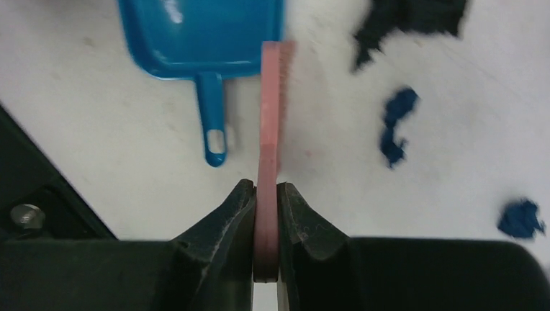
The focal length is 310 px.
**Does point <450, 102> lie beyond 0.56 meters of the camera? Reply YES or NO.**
NO

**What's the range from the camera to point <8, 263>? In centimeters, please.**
around 3.1 centimeters

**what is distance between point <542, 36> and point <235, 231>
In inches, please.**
around 12.3 inches

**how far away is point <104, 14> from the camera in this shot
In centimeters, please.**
around 23.4 centimeters

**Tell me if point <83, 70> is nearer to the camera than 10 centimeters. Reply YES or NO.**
NO

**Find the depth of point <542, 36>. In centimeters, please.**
around 25.6 centimeters

